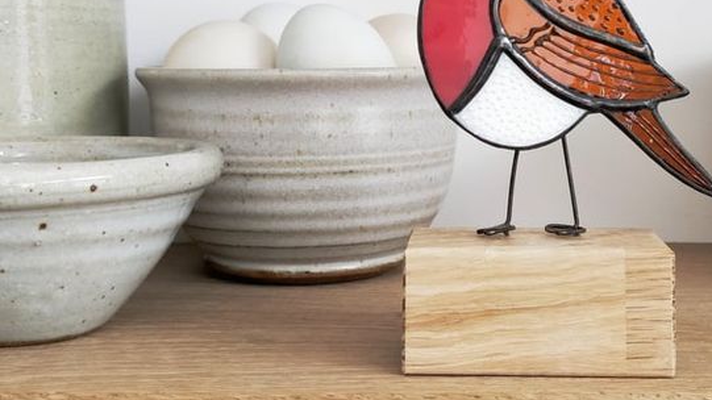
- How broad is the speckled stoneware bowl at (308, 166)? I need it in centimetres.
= 12.3
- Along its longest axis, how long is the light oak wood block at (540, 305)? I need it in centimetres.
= 9.4
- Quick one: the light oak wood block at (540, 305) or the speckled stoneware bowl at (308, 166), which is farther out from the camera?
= speckled stoneware bowl
